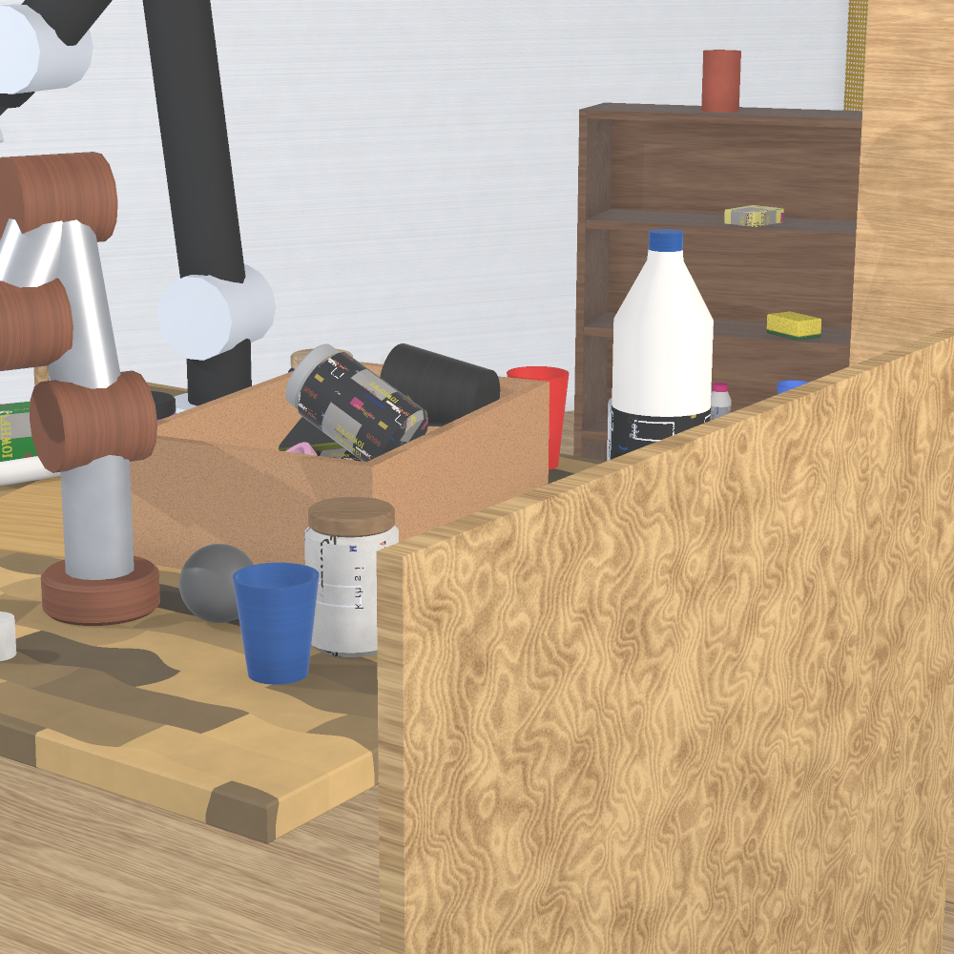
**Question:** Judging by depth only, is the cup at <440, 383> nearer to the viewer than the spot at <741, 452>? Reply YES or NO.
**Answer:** NO

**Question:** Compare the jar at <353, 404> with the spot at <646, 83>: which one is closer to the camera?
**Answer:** the jar at <353, 404>

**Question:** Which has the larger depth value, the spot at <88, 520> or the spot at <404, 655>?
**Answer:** the spot at <88, 520>

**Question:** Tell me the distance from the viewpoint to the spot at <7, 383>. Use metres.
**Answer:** 5.36 m

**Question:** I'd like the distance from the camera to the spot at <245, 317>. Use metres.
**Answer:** 2.32 m

